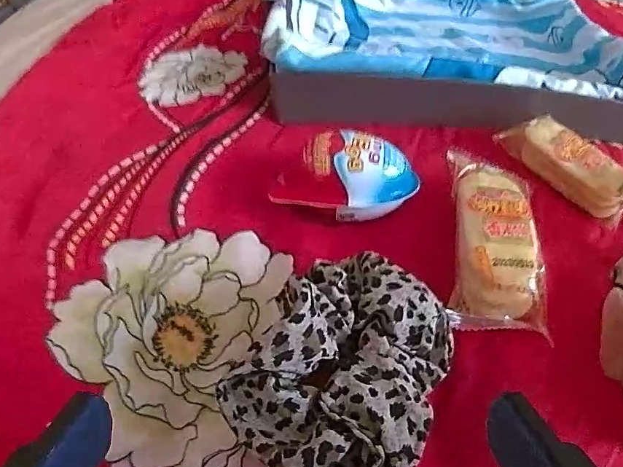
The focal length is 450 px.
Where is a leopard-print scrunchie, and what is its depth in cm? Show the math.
Pixel: (328, 398)
Endpoints: (272, 329), (426, 434)
Span in pixels = √((426 − 272)² + (434 − 329)²) = 186 px
True span ≈ 6.6 cm
Depth = focal length × true span / span in pixels = 450 × 6.6 / 186 = 16.0 cm
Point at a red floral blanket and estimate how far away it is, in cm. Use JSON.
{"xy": [97, 237], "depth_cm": 22.6}
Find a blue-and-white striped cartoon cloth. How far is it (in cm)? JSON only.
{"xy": [501, 23], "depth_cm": 39.5}
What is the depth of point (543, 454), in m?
0.080
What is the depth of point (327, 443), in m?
0.140
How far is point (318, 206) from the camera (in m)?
0.227
